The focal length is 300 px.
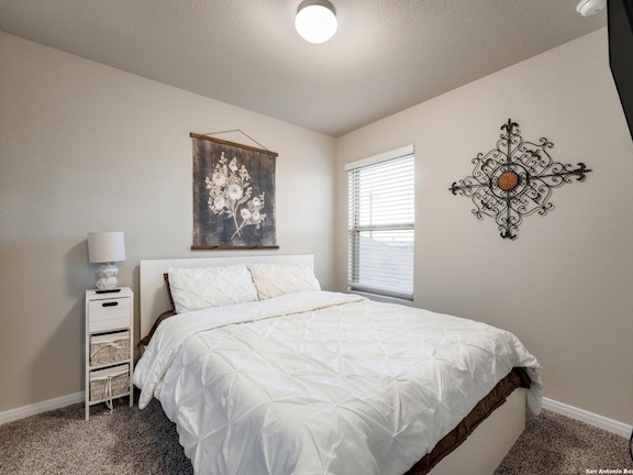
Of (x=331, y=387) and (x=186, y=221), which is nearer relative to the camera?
(x=331, y=387)

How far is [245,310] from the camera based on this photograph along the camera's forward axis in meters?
2.15

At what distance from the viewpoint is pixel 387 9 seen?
176 centimetres

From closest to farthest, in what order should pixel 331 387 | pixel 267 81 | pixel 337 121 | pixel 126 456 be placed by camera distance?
pixel 331 387, pixel 126 456, pixel 267 81, pixel 337 121

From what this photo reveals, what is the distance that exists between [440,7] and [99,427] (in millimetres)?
3331

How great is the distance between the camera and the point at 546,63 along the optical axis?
2.08 meters

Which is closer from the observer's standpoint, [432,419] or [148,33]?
[432,419]

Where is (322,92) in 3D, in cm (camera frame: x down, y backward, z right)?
(-133, -275, 6)

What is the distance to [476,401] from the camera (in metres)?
1.35

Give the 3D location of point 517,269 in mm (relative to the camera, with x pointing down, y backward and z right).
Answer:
(252, -2249, 1556)

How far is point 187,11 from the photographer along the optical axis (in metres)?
1.83

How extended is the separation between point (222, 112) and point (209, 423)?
2.68 m

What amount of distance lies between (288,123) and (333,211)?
3.90 feet

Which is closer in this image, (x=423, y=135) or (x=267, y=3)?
(x=267, y=3)

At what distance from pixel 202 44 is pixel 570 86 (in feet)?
8.37

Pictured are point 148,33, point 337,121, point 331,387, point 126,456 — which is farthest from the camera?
point 337,121

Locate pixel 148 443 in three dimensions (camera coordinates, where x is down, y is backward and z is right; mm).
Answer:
(1202, -1792, -973)

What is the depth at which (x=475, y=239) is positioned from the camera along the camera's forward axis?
2.51 m

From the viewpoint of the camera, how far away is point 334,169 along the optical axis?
154 inches

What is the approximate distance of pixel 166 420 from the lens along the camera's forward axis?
2013 mm

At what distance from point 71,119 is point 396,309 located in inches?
109

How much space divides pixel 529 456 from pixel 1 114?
12.6 ft

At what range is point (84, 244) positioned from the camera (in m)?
2.30
